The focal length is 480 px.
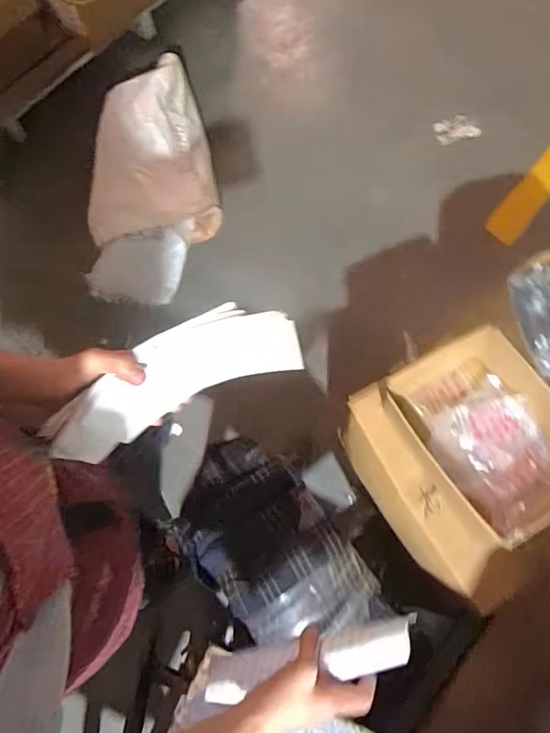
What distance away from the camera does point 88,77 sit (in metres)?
1.65

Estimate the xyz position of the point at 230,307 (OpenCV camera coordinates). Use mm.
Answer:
(-46, -61, 492)

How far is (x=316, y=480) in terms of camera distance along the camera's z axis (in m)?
1.34

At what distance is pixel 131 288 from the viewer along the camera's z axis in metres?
1.54

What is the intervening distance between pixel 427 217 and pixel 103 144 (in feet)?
3.37

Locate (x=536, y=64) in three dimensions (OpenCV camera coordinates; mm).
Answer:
(868, -1002, 1538)

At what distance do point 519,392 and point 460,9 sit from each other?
1522 mm

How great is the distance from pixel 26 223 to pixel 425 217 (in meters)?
1.38

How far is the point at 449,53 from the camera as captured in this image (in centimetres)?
161.5

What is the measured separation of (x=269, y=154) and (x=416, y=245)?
614mm

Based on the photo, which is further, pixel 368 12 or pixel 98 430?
pixel 368 12

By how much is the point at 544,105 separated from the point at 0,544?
5.973 feet

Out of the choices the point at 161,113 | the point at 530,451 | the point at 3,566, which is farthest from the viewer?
the point at 161,113

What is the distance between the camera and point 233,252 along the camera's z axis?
168.7 centimetres

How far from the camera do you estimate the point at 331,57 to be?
1.67m

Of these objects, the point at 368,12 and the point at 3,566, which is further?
the point at 368,12

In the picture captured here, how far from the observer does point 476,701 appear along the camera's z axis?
3.738ft

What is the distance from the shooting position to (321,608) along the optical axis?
0.76 m

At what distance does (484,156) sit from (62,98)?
1.45m

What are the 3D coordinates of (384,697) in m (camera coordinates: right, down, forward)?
(0.277, 0.835, 1.251)

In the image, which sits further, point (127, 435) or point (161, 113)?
point (161, 113)

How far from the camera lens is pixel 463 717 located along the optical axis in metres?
1.12

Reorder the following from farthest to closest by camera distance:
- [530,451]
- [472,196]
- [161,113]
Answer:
1. [472,196]
2. [161,113]
3. [530,451]
